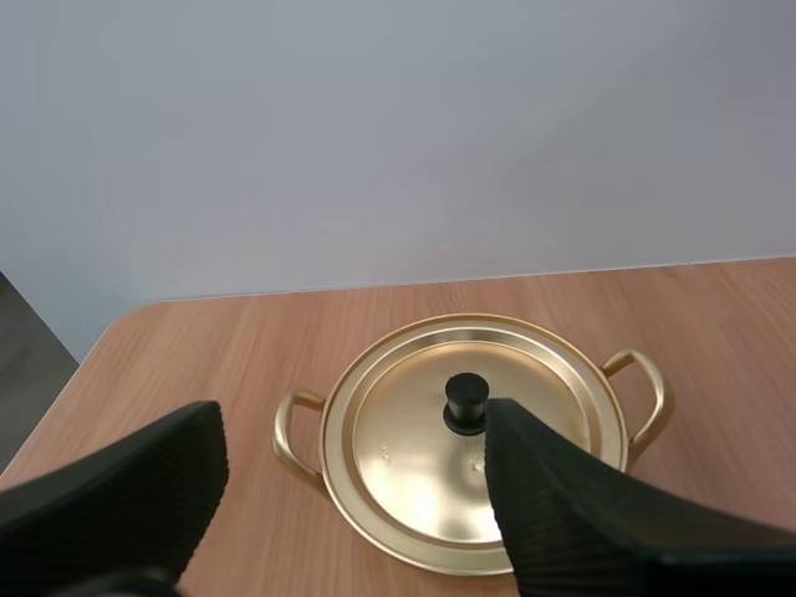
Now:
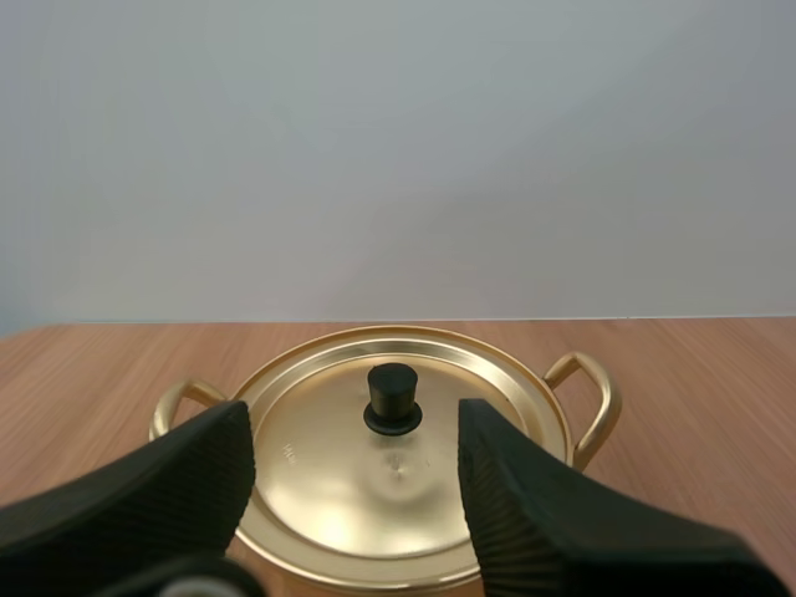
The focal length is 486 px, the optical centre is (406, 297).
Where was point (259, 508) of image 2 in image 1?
[367, 499]
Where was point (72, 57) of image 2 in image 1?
[134, 73]
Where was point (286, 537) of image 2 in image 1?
[392, 525]
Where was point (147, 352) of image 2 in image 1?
[239, 327]
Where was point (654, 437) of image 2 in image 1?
[708, 396]
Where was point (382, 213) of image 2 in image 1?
[438, 185]
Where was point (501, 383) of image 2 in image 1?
[562, 371]
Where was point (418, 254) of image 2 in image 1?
[476, 220]
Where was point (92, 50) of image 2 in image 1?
[150, 64]
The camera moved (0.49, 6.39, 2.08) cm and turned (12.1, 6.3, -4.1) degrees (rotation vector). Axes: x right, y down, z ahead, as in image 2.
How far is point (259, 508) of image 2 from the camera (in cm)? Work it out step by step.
In image 1: (367, 499)
Lens distortion: small
Without the rotation = (367, 499) rotated by (-12.1, -6.3, 4.1) degrees = (284, 632)
Shift in y = 632 - 508 = 124 px
Pixels from centre = 632 - 297 = 335 px
Depth = (focal length × move down - pixels from centre × move ahead) / shift = (486 × 6.39 - 335 × 2.08) / 124 = (3105.54 - 696.8) / 124 = 2408.74 / 124 = 19.4 cm
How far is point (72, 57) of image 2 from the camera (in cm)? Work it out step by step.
In image 1: (134, 73)
Lens distortion: small
Without the rotation = (134, 73) rotated by (-12.1, -6.3, 4.1) degrees = (97, 158)
Shift in y = 158 - 57 = 101 px
Pixels from centre = 158 - 297 = -139 px
Depth = (focal length × move down - pixels from centre × move ahead) / shift = (486 × 6.39 - (-139) × 2.08) / 101 = (3105.54 - (-289.12)) / 101 = 3394.66 / 101 = 33.6 cm
